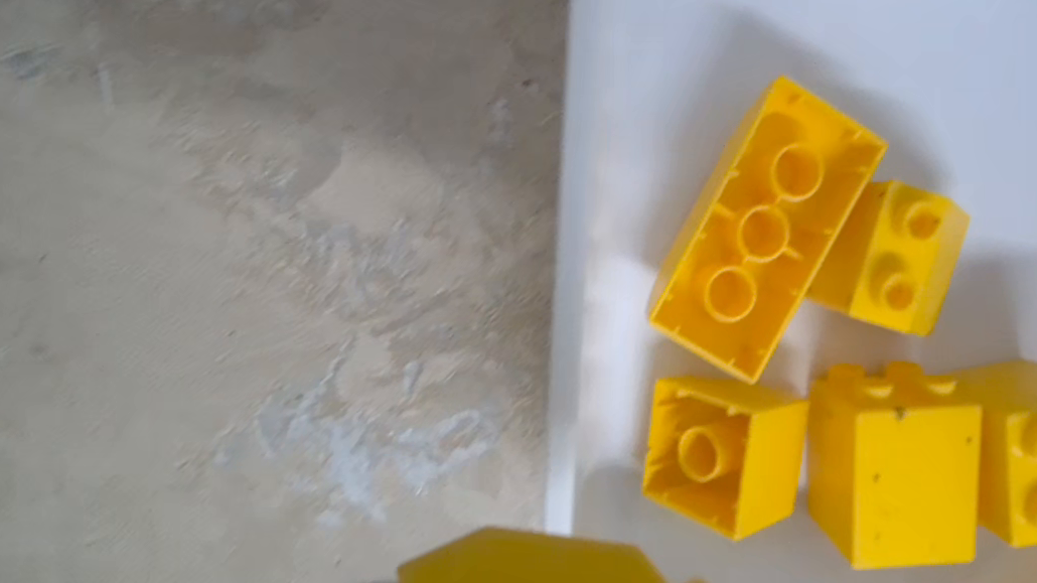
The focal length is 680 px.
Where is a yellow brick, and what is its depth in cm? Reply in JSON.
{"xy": [883, 280], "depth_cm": 16.2}
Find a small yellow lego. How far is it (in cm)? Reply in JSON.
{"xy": [788, 179], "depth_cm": 16.6}
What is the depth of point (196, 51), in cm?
17.5
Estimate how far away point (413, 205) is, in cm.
18.3
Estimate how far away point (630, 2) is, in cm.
17.6
